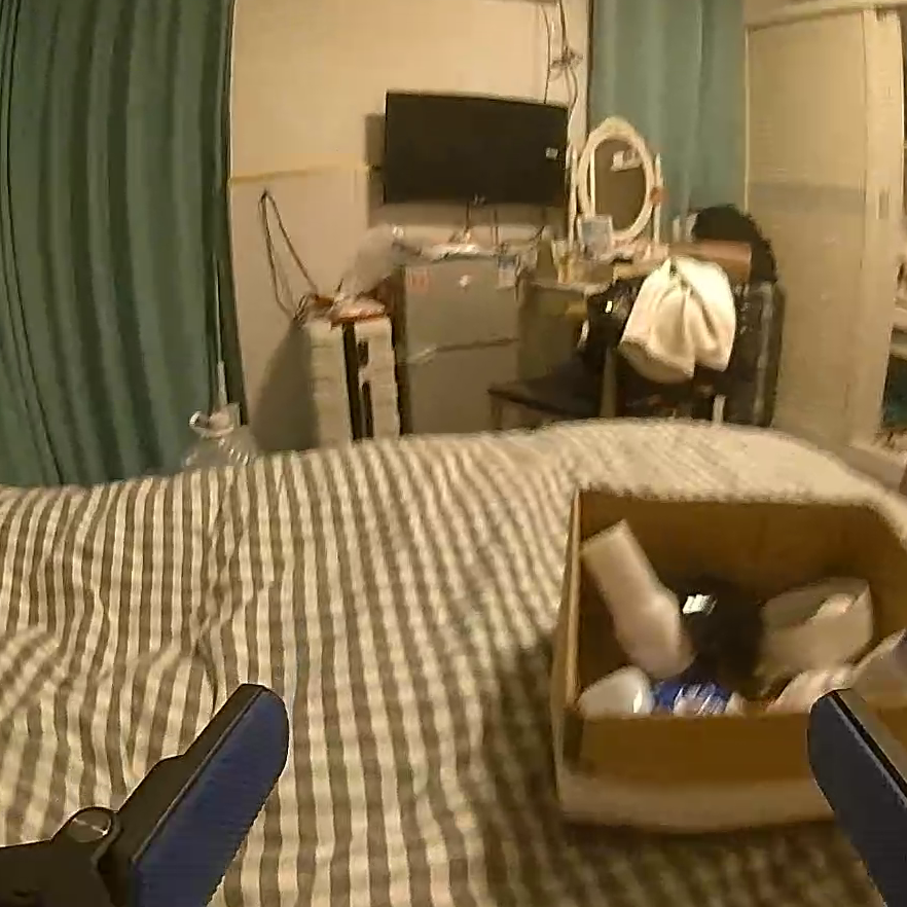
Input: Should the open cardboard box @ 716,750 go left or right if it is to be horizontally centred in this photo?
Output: left
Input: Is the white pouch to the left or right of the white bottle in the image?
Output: right
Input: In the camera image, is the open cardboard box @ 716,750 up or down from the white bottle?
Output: down
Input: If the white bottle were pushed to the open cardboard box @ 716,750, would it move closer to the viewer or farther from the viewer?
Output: closer
